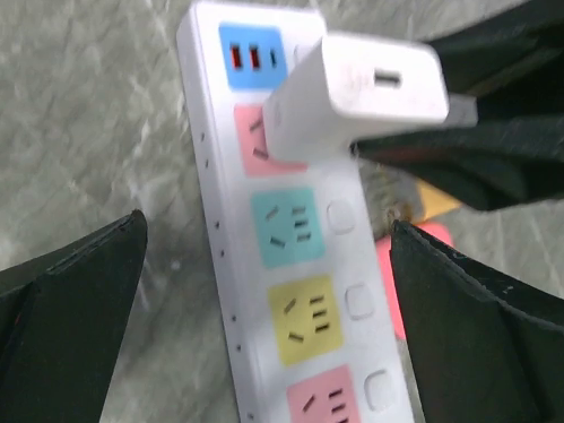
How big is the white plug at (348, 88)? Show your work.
Actual size: about 7.7 cm
Edge pixels: (263, 114), (439, 62)
Size in pixels = sqrt((439 - 263)^2 + (114 - 62)^2) = 184 px
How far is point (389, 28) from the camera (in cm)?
31.5
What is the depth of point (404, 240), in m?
0.13
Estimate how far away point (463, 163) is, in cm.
18.2
